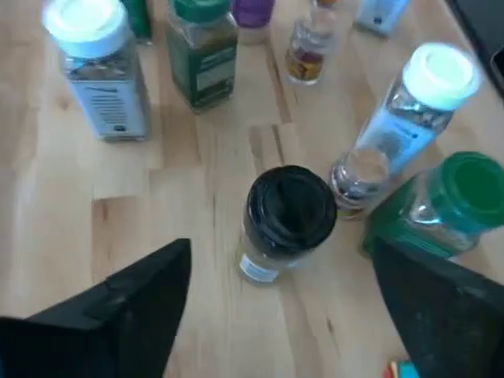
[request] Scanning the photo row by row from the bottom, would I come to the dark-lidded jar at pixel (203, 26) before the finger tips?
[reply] No.
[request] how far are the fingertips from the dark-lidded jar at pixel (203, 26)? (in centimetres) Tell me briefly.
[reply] 17.9 centimeters in a straight line.
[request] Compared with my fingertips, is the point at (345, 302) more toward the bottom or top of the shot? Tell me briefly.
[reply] The point at (345, 302) is closer to the bottom edge than the fingertips.
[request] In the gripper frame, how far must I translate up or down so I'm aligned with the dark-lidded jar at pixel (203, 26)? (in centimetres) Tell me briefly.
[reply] Move the gripper 8.2 centimeters up.
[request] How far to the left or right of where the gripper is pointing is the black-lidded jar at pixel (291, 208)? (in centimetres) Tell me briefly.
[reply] It's 0.8 centimeters to the right.
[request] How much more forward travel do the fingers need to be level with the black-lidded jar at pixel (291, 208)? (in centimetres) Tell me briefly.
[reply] Still 5.3 centimeters.
